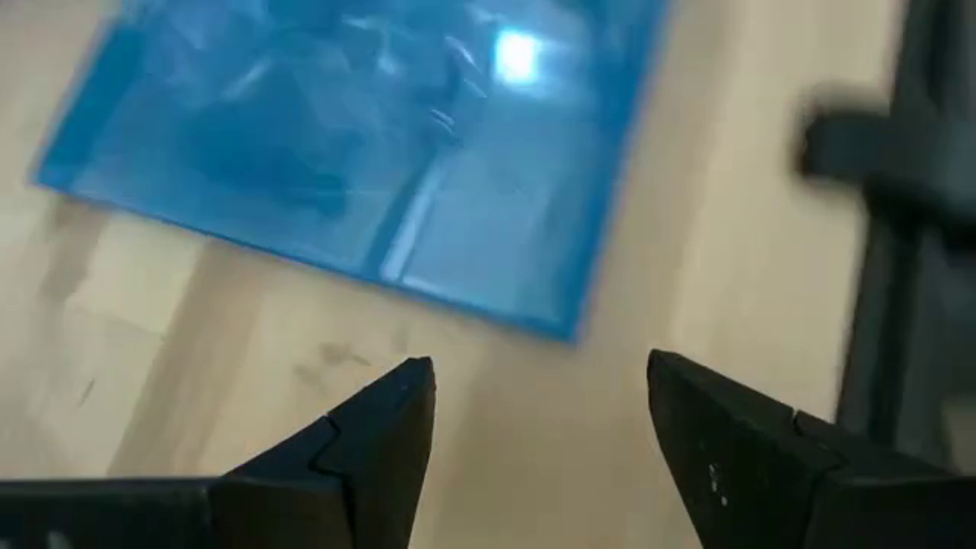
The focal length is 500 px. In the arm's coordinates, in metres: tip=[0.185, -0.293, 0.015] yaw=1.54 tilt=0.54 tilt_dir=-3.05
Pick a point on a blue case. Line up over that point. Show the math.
Blue case: at (382, 138)
Where the gripper would land: (536, 367)
Gap right in the picture ≈ -0.045 m
Gap up in the picture ≈ 0.067 m
Picture right, in the arm's axes = (cos(yaw), sin(yaw)) = (cos(1.54), sin(1.54)) = (0.031, 1.000)
Picture up, in the arm's axes = (-sin(yaw), cos(yaw)) = (-1.000, 0.031)
Move = gap right × picture right + gap up × picture up = -0.045 × (0.031, 1.000) + 0.067 × (-1.000, 0.031) = (-0.068, -0.043) m
Goal = tip + move = (0.185, -0.293) + (-0.068, -0.043) = (0.117, -0.336) m
Distance to move = √((-0.068)² + (-0.043)²) = 0.080 m
Lined up to begin with (within 0.02 m)? 0.080 ≥ 0.02, so no
